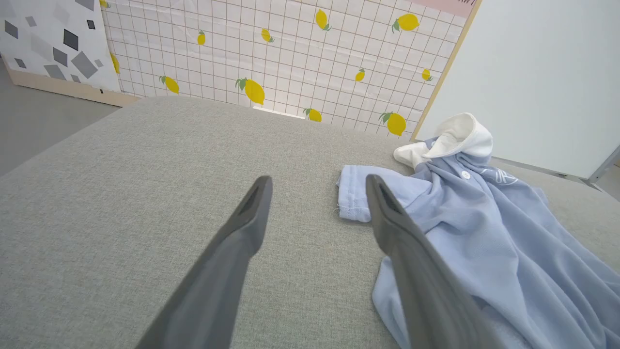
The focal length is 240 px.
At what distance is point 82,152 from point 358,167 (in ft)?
1.127

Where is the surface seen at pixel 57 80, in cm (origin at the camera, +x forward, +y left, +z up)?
(96.1, 109.7, 36.3)

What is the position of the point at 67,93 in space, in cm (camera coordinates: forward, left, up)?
(99.3, 108.0, 31.4)

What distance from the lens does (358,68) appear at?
2.800 ft

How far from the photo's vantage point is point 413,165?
35.7cm

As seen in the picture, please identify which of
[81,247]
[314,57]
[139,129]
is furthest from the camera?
[314,57]

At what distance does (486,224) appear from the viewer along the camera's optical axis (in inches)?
7.99

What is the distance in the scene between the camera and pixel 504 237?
191 millimetres

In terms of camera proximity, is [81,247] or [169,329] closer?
[169,329]

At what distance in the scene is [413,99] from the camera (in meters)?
0.899

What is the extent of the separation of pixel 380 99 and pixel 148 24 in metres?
0.887

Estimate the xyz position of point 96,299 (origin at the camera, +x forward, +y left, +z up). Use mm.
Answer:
(158, 153, -97)

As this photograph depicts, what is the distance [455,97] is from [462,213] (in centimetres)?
103.7

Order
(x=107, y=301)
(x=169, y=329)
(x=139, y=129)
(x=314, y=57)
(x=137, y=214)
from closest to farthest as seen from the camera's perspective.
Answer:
(x=169, y=329) < (x=107, y=301) < (x=137, y=214) < (x=139, y=129) < (x=314, y=57)

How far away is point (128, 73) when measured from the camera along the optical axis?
921 mm

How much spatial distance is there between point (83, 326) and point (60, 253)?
0.069m

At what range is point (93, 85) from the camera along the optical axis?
96.1cm

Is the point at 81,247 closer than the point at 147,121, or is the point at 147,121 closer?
the point at 81,247

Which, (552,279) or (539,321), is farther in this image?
(552,279)

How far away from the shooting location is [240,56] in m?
0.858

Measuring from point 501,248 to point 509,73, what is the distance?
1.142 metres

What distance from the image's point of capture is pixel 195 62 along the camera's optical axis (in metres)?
0.879

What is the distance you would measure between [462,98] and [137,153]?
47.80 inches
